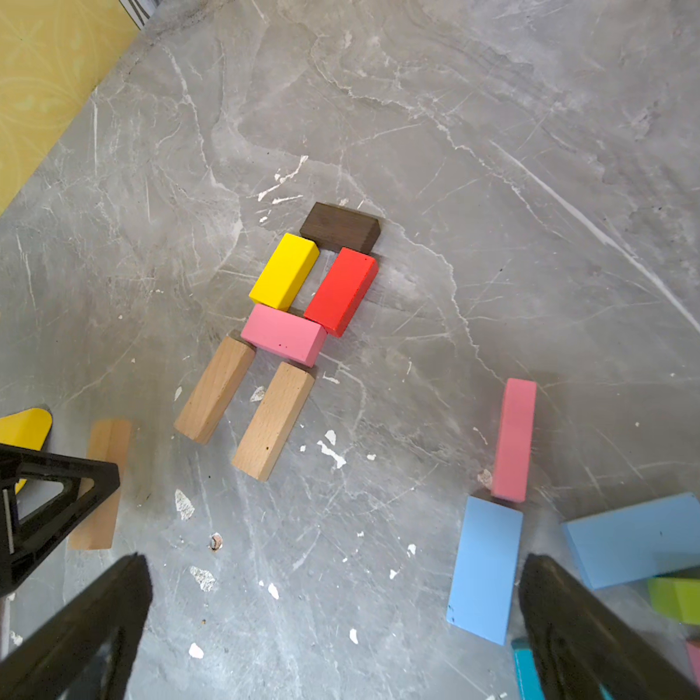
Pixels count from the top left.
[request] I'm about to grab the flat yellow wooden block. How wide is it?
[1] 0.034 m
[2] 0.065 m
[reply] 1
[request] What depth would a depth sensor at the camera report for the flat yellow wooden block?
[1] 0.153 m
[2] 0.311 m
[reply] 2
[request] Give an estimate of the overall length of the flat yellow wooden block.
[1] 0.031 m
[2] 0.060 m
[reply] 2
